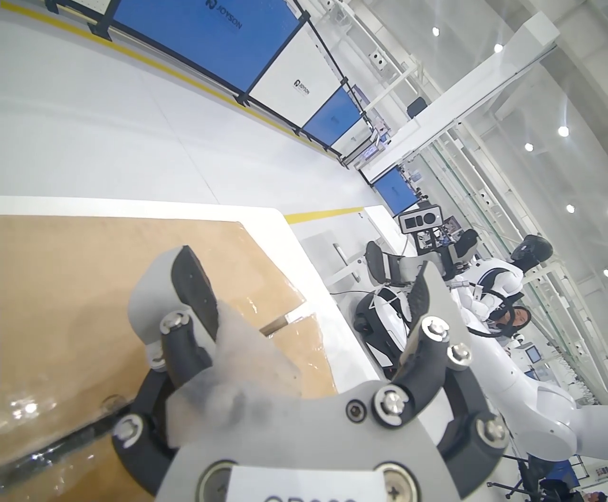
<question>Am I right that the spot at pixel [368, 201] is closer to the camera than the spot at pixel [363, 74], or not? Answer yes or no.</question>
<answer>yes</answer>
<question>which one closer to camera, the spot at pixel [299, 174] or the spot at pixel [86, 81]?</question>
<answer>the spot at pixel [86, 81]</answer>
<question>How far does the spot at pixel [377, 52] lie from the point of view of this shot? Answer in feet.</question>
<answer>20.0 ft</answer>
